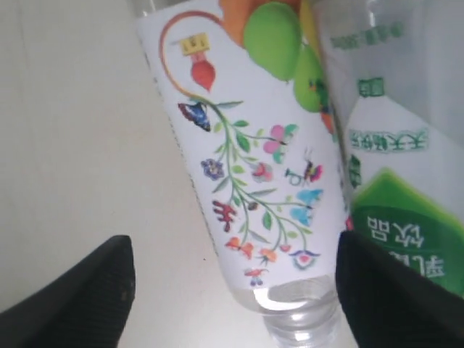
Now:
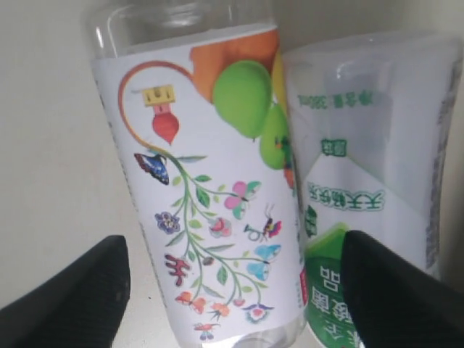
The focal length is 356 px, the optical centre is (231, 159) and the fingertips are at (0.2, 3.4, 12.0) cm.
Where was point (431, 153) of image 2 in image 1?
out of view
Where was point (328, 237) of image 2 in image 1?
[373, 184]
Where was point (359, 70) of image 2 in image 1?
[388, 2]
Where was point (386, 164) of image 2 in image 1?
[427, 99]
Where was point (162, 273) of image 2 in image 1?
[212, 220]
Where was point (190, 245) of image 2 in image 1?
[234, 190]
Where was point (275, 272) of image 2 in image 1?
[319, 217]
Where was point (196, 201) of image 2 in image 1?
[236, 146]
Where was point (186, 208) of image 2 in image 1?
[228, 154]
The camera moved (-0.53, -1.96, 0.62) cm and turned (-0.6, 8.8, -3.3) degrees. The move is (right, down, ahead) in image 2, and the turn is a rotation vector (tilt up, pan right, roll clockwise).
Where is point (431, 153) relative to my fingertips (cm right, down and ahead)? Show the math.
Match in image 1: out of view, so can't triangulate
Depth by eye ≈ 12.4 cm
Right of the camera = (x - centre x) * depth / focal length = (431 - 231) * 12.4 / 356 = 7.0 cm
Down from the camera = (y - centre y) * depth / focal length = (153 - 159) * 12.4 / 356 = -0.2 cm
From the fingertips = (right, down, depth) - fingertips = (7.0, -0.2, 12.4) - (0.2, 3.4, 12.0) = (6.8, -3.6, 0.4) cm
Between the fingers? no
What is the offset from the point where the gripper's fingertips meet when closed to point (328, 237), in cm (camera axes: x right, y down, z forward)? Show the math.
Match in image 1: (373, 184)
Lens distortion: small
With the camera's turn undone = (373, 184) rotated by (0.6, -8.8, 3.3) degrees = (311, 185)
Parallax in y = 185 - 237 = -52 px
Pixels from centre = 185 - 159 = 26 px
Depth = (focal length * move down - pixels from centre * move ahead) / parallax = (356 * (-1.96) - 26 * 0.62) / (-52) = (-697.76 - 16.12) / (-52) = -713.88 / (-52) = 13.7 cm
Right of the camera = (x - centre x) * depth / focal length = (328 - 231) * 13.7 / 356 = 3.7 cm
Down from the camera = (y - centre y) * depth / focal length = (237 - 159) * 13.7 / 356 = 3.0 cm
From the fingertips = (right, down, depth) - fingertips = (3.7, 3.0, 13.7) - (0.2, 3.4, 12.0) = (3.5, -0.4, 1.7) cm
Between the fingers? no
